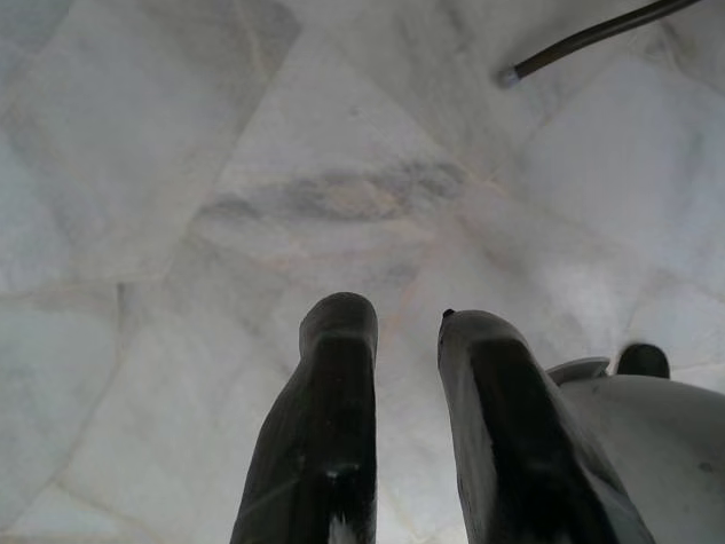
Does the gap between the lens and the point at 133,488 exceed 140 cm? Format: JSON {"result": false}
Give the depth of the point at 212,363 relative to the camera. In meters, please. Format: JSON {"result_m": 0.667}
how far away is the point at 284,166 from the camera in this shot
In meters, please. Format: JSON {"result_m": 0.680}
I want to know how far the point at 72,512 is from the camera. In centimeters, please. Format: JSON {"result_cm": 65.6}
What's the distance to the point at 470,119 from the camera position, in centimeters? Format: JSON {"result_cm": 67.0}
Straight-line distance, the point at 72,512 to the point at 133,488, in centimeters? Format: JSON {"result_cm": 9.0}
